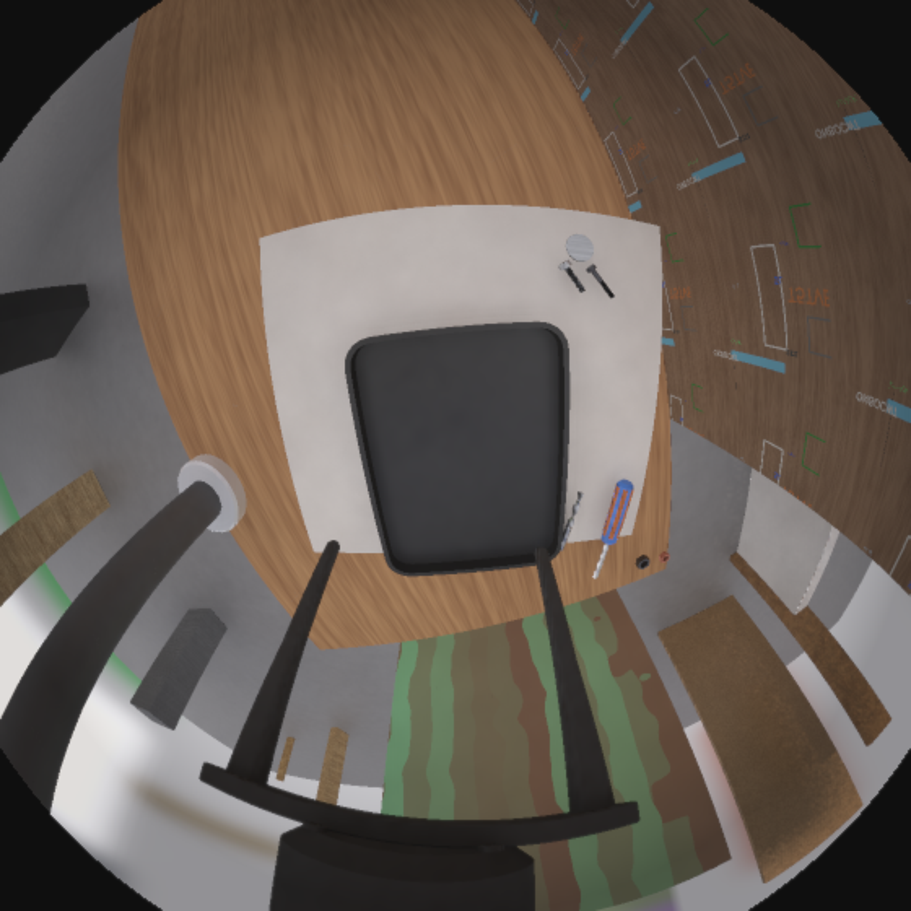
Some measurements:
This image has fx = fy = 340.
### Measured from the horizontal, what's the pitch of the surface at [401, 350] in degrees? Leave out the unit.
0

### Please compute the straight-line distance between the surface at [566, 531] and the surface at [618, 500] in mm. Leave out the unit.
62

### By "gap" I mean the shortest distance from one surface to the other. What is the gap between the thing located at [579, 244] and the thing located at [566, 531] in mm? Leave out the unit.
213

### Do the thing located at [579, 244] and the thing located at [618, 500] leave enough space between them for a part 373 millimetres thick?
No.

